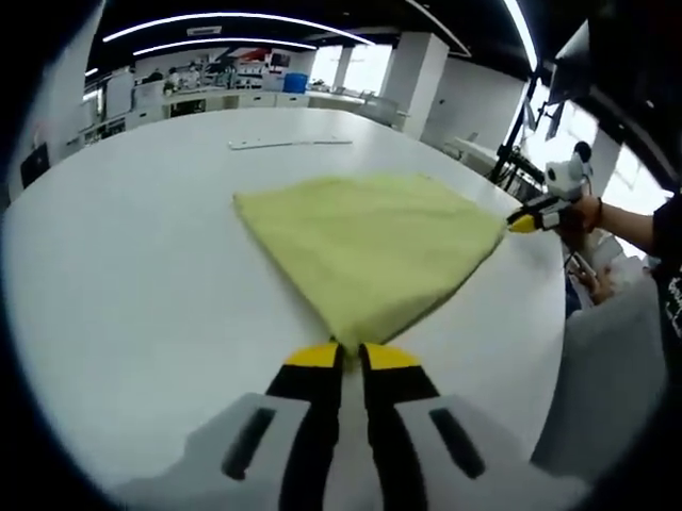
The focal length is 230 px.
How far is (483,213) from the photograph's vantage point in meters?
0.364

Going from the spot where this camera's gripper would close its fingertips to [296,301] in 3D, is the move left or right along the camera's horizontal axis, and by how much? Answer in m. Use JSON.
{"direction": "left", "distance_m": 0.036}

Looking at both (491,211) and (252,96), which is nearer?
(491,211)

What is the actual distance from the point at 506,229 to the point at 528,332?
0.843 ft

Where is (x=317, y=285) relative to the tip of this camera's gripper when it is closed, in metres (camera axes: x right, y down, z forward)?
(-0.021, -0.025, 0.038)

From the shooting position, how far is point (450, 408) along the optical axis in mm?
55

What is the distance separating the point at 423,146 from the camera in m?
0.766

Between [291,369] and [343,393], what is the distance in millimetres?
50

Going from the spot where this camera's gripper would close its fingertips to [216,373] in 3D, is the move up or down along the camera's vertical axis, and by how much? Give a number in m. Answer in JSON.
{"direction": "down", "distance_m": 0.021}

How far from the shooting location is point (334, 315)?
14.4 centimetres

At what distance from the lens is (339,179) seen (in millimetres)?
316

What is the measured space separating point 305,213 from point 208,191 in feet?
0.445

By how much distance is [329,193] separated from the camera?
27.9 cm

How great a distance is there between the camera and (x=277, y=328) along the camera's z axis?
0.447 feet

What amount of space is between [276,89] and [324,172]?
2.666 m

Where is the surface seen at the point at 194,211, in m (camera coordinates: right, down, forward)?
(-0.171, -0.044, 0.202)

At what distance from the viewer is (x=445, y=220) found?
0.970 ft

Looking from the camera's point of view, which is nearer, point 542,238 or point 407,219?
point 407,219

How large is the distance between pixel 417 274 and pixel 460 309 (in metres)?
0.053

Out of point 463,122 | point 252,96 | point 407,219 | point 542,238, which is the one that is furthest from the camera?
point 463,122

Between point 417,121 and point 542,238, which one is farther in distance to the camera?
point 417,121

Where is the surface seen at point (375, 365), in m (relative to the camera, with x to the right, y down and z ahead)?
(0.011, 0.050, 0.089)

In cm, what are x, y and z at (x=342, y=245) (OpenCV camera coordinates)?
(-0.7, -0.5, 20.4)

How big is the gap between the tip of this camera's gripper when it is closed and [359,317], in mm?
24

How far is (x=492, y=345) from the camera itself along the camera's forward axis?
0.157 m

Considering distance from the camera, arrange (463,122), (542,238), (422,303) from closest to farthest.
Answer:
1. (422,303)
2. (542,238)
3. (463,122)

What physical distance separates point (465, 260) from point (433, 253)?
1.79 inches
